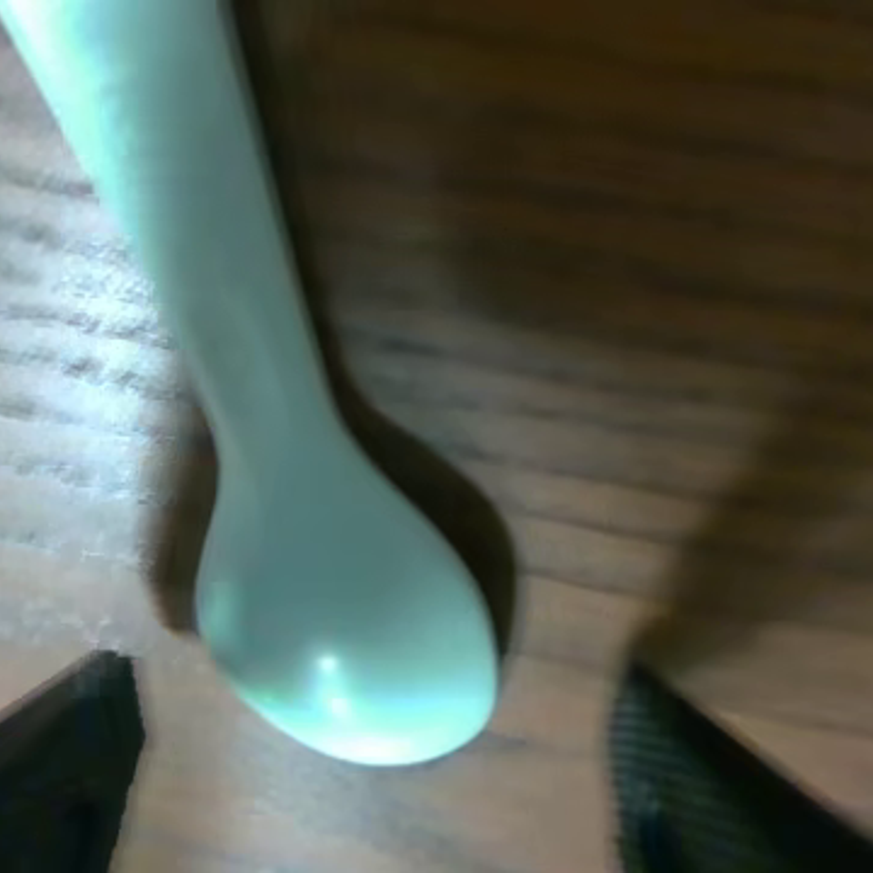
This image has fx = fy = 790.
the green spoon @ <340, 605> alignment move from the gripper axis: Left: 0.1 inches, up: 0.7 inches
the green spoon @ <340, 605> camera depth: 3.5 inches
